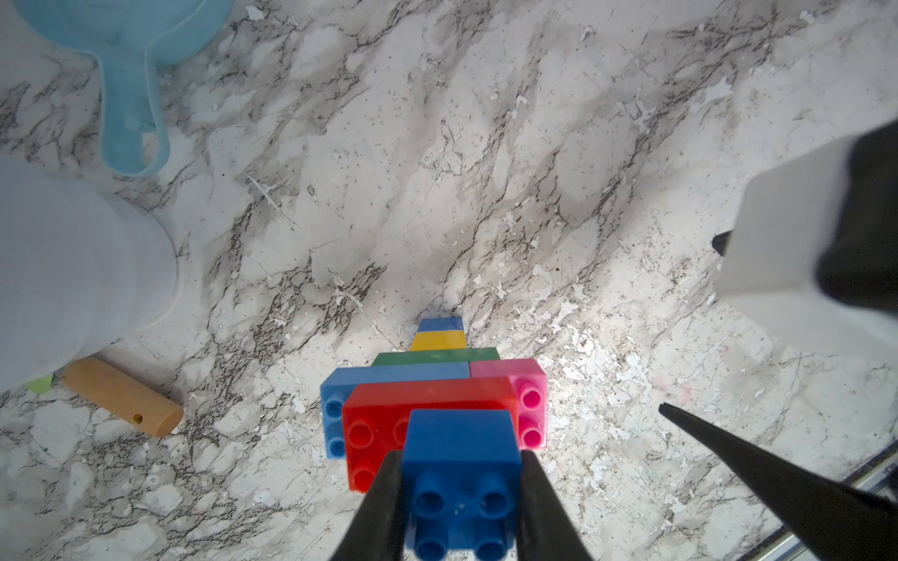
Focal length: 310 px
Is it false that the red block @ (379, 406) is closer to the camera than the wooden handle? No
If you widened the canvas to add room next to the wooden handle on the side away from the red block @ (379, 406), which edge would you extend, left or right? Left
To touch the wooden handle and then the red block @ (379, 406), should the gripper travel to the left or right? Right
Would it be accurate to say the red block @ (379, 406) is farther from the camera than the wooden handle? No
